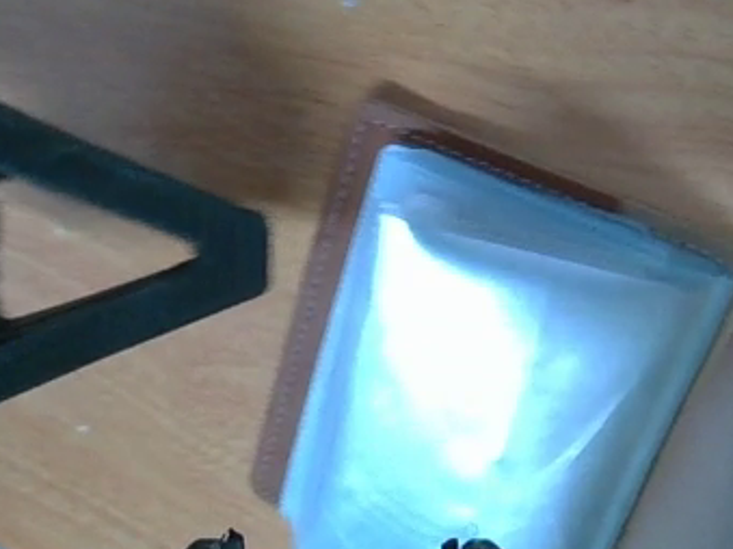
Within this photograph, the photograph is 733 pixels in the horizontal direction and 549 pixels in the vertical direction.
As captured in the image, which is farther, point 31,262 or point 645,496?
point 31,262

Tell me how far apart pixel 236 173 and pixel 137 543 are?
12.3 centimetres

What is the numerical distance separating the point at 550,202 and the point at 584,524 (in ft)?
0.189

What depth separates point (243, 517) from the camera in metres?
0.228

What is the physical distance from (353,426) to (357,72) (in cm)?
7.4

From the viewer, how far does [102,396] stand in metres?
0.248

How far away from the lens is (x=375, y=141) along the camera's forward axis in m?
0.183

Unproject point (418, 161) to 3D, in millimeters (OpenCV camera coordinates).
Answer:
(10, -21, 162)

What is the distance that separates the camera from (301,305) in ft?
0.664

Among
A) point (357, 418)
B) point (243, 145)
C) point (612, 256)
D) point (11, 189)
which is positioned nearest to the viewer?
point (612, 256)

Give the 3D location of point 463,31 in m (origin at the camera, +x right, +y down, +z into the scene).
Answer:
(0.019, -0.048, 0.168)

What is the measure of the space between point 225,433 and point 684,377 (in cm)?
12.4

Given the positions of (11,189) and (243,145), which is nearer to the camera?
(243,145)

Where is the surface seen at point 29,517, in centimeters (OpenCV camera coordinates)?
(-11.4, 8.2, 28.1)

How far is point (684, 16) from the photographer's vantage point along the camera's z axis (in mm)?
147

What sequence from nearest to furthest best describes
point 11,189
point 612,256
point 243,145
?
point 612,256 → point 243,145 → point 11,189

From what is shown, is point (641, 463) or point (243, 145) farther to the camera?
point (243, 145)

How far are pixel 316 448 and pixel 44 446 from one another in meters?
0.128

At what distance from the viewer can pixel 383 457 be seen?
167 mm

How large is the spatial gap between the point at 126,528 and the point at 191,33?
0.485 ft

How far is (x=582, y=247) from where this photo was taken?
0.147m

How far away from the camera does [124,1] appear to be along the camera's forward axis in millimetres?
212

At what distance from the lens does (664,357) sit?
14.2 cm
